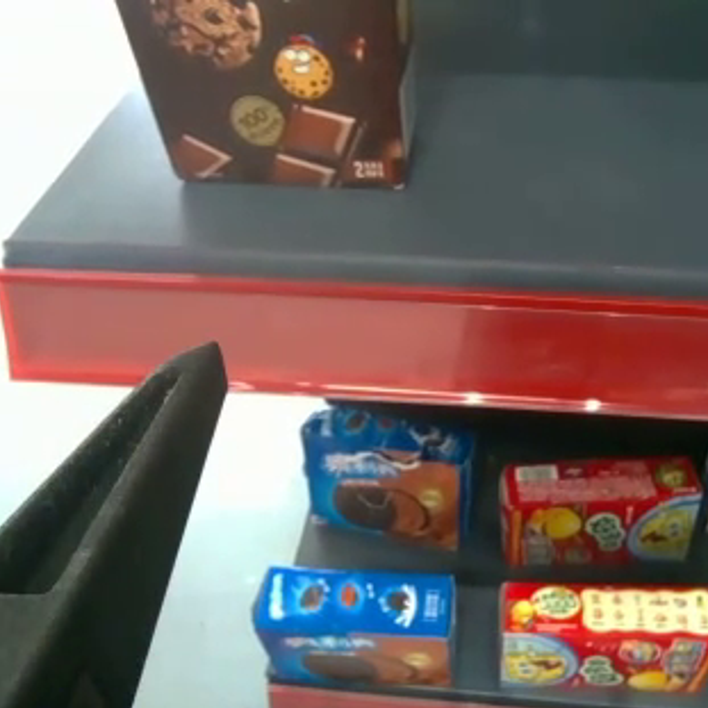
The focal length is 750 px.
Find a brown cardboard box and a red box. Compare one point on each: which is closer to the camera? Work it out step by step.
Brown cardboard box: pixel (269, 71), depth ≈ 24.3 cm
Red box: pixel (595, 636), depth ≈ 49.2 cm
Comparison: 24.3 < 49.2
Closer: brown cardboard box
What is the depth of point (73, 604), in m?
0.078
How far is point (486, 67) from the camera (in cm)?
33.4
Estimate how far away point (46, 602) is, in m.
0.076
